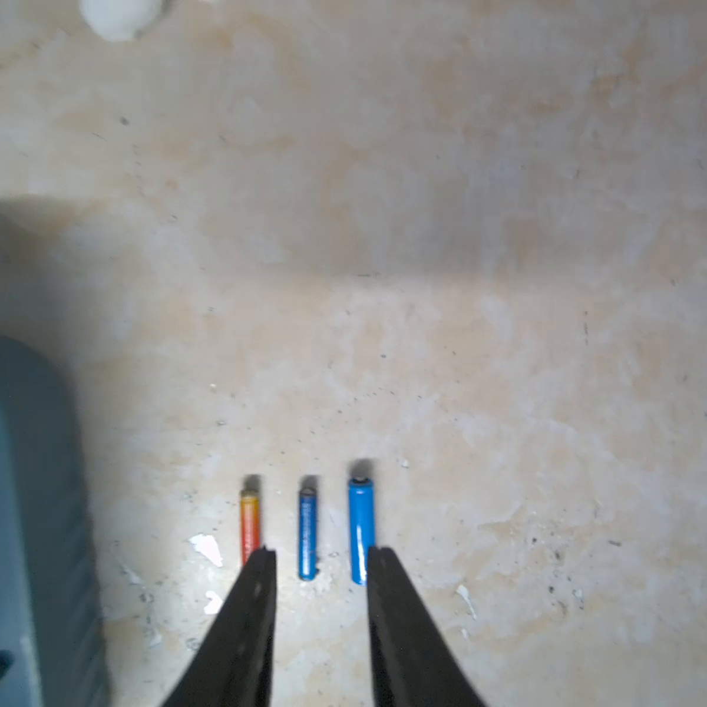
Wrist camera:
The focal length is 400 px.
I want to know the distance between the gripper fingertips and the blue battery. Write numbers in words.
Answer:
Twelve centimetres.
